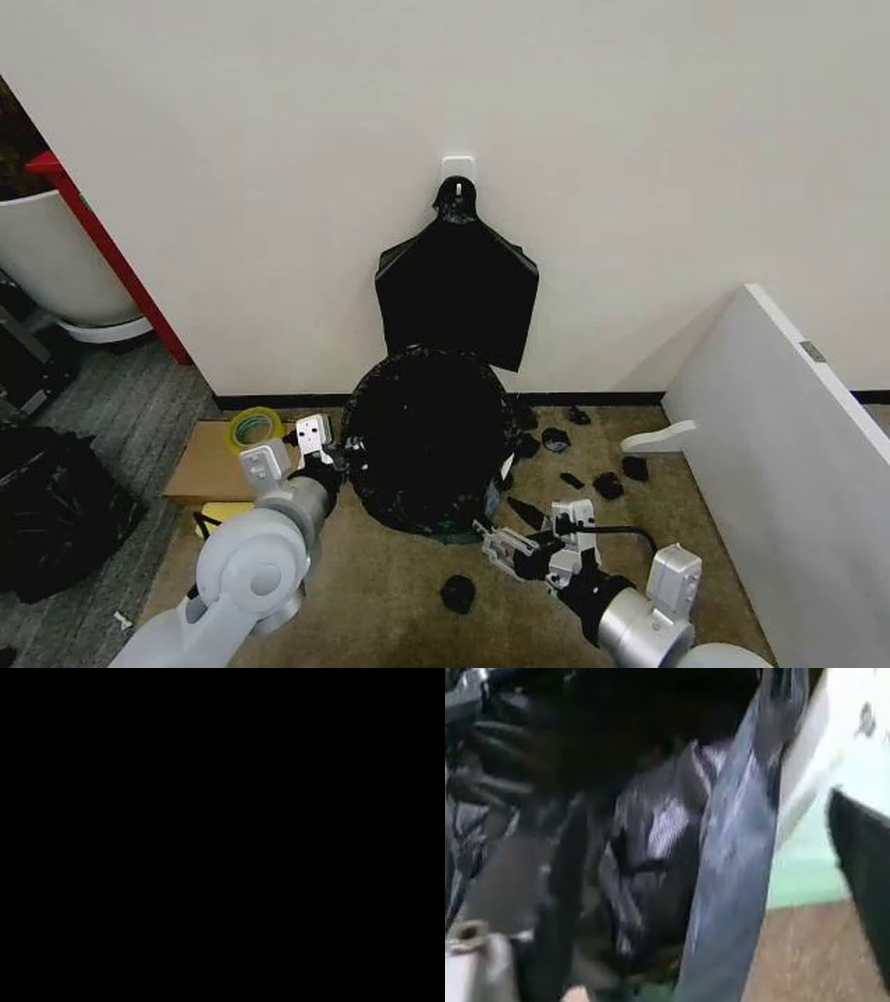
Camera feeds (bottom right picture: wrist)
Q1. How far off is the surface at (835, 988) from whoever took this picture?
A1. 47.7 cm

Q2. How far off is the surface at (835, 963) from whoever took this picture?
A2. 48.8 cm

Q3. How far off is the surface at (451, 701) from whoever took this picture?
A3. 25.4 cm

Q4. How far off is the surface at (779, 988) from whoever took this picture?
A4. 50.7 cm

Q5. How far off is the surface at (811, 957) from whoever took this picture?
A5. 50.2 cm

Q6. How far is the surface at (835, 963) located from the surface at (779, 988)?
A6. 5.7 cm

